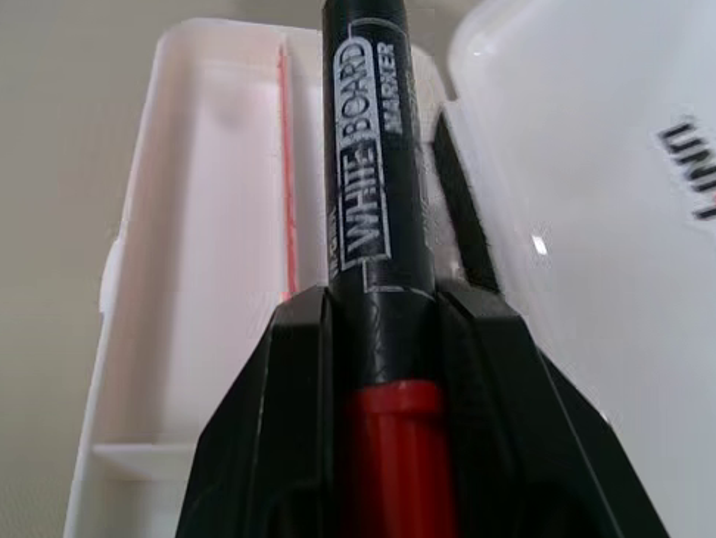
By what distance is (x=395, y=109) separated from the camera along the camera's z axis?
0.102 m

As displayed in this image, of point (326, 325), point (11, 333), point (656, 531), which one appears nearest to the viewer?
point (656, 531)

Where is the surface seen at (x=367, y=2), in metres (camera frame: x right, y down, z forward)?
(0.002, -0.052, 0.113)

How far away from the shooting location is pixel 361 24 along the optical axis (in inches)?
4.33

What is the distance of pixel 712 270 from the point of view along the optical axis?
0.124 meters

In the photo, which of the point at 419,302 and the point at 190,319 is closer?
the point at 419,302

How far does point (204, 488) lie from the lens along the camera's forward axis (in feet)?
0.196

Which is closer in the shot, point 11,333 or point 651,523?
point 651,523

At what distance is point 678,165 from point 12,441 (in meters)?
0.171

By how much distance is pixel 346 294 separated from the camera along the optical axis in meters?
0.086

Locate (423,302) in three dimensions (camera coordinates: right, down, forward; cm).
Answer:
(0.9, 0.5, 8.3)

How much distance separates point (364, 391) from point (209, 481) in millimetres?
24

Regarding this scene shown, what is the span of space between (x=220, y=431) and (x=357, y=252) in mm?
36

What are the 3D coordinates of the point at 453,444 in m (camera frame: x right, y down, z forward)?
(0.012, 0.023, 0.075)

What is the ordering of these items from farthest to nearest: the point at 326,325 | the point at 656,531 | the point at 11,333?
the point at 11,333 > the point at 326,325 > the point at 656,531

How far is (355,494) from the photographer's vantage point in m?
0.072

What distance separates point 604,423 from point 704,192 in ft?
0.287

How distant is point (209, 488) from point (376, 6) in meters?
0.093

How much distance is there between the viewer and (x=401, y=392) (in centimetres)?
7.6

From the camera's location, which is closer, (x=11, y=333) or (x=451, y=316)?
(x=451, y=316)

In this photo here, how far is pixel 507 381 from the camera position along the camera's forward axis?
0.218 feet

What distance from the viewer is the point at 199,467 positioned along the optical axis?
0.062 metres

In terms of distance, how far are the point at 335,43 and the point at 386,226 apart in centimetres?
4.3
